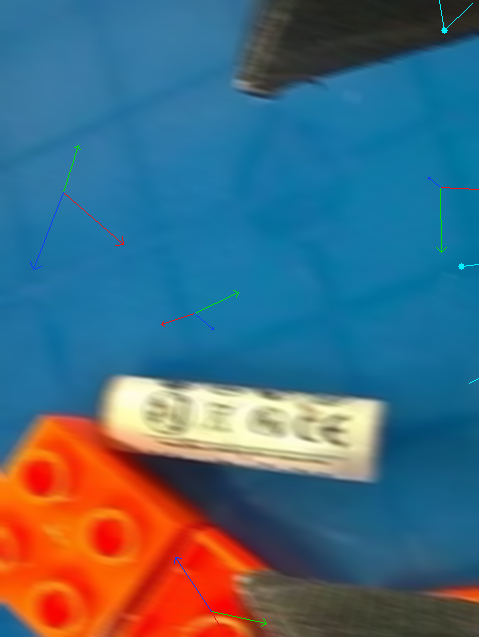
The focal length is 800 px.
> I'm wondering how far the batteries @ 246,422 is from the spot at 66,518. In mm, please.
From the spot at 66,518 to the batteries @ 246,422 it is 35 mm.
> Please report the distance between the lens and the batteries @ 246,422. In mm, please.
The camera sees the batteries @ 246,422 at a depth of 135 mm.
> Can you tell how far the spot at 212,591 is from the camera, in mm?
By my estimate, the spot at 212,591 is 130 mm from the camera.
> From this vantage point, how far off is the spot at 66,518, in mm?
The spot at 66,518 sits 131 mm from the camera.
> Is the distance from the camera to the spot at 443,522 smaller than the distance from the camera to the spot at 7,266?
Yes
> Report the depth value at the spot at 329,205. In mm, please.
The z-distance from the camera to the spot at 329,205 is 151 mm.
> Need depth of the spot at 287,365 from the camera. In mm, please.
The distance between the camera and the spot at 287,365 comes out to 147 mm.
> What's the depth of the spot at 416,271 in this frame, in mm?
Seen from the camera, the spot at 416,271 lies at a depth of 145 mm.
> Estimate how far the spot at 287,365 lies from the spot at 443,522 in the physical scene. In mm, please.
The segment joining the spot at 443,522 and the spot at 287,365 has a length of 39 mm.
